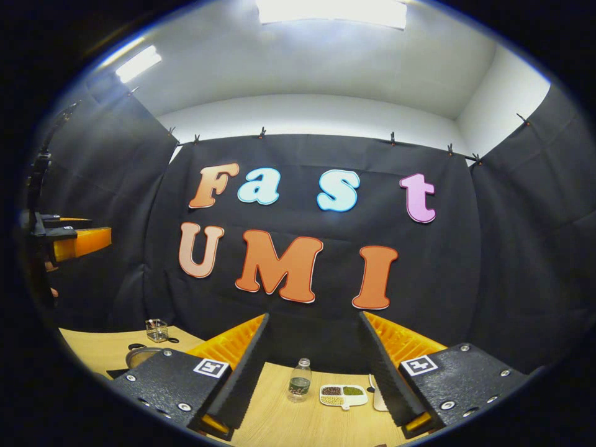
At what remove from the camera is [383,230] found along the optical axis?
758 millimetres

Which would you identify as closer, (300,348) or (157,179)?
(300,348)

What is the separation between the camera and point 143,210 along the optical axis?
836 mm

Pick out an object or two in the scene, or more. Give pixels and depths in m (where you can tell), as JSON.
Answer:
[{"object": "glass cup", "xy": [156, 331]}, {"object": "table", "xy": [287, 421]}, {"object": "pot", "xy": [141, 355]}, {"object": "small bottle", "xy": [300, 379], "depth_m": 0.359}]

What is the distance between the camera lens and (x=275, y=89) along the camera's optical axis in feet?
7.18

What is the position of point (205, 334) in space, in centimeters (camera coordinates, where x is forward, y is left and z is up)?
(74.2, 46.0, -59.5)

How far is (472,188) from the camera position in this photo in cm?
74.0

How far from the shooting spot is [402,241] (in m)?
0.73

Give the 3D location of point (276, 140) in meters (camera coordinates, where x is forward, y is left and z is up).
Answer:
(0.999, 0.123, 0.513)

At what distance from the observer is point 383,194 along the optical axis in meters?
0.81

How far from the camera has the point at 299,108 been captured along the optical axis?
6.951 ft

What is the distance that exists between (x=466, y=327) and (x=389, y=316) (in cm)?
43.1

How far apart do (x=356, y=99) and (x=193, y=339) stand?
10.291ft

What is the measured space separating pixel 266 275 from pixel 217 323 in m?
0.37

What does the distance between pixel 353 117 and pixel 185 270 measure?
2.38 m

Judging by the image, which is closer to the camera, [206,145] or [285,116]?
[206,145]

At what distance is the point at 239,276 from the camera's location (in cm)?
80.1

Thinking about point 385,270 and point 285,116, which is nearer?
point 385,270
